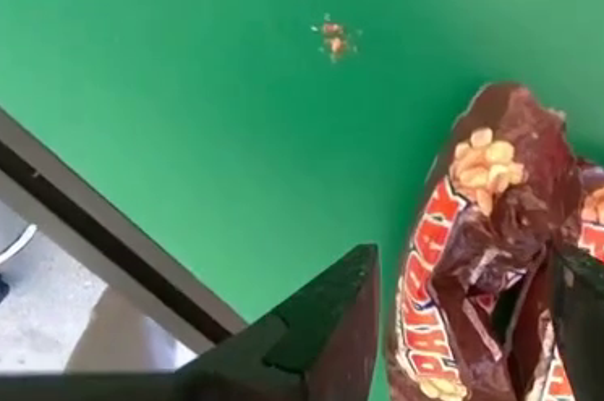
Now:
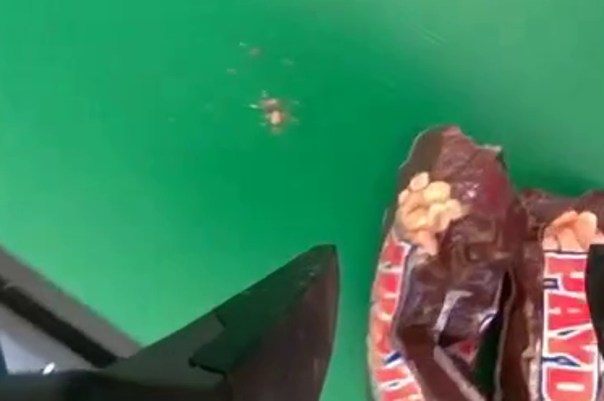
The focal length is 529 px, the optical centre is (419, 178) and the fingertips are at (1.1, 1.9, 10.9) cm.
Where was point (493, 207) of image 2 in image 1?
[552, 176]
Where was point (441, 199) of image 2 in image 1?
[503, 161]
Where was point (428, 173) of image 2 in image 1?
[492, 131]
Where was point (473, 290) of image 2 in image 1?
[513, 251]
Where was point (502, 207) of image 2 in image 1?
[558, 176]
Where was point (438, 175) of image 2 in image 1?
[502, 135]
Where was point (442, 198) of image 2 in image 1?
[505, 160]
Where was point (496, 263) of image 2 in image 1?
[544, 232]
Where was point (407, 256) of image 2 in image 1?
[460, 212]
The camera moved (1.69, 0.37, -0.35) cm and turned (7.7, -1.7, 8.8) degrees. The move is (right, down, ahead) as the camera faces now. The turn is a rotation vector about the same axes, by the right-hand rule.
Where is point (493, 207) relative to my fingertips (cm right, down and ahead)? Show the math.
Match in image 1: (552, 176)
Lens distortion: small
Corrected for the turn = (552, 176) rotated by (-7.7, 1.7, -8.8) degrees = (573, 226)
Parallax in x = 573 - 493 = 80 px
Pixels from centre = 573 - 419 = 154 px
Depth = (focal length * move right - pixels from centre * move ahead) / parallax = (529 * 1.69 - 154 * (-0.35)) / 80 = (894.01 - (-53.9)) / 80 = 947.91 / 80 = 11.8 cm
Right of the camera = (x - centre x) * depth / focal length = (493 - 419) * 11.8 / 529 = 1.7 cm
Down from the camera = (y - centre y) * depth / focal length = (207 - 178) * 11.8 / 529 = 0.6 cm
Offset = (right, down, depth) - fingertips = (1.7, 0.6, 11.8) - (1.1, 1.9, 10.9) = (0.6, -1.3, 0.9) cm
Between the fingers? maybe
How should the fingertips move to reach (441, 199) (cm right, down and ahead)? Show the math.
Match in image 1: (503, 161)
Lens distortion: small
Corrected for the turn = (503, 161) rotated by (-7.7, 1.7, -8.8) degrees = (521, 218)
Parallax in x = 521 - 441 = 80 px
Pixels from centre = 521 - 419 = 102 px
Depth = (focal length * move right - pixels from centre * move ahead) / parallax = (529 * 1.69 - 102 * (-0.35)) / 80 = (894.01 - (-35.7)) / 80 = 929.71 / 80 = 11.6 cm
Right of the camera = (x - centre x) * depth / focal length = (441 - 419) * 11.6 / 529 = 0.5 cm
Down from the camera = (y - centre y) * depth / focal length = (199 - 178) * 11.6 / 529 = 0.5 cm
Offset = (right, down, depth) - fingertips = (0.5, 0.5, 11.6) - (1.1, 1.9, 10.9) = (-0.6, -1.4, 0.7) cm
Between the fingers? maybe
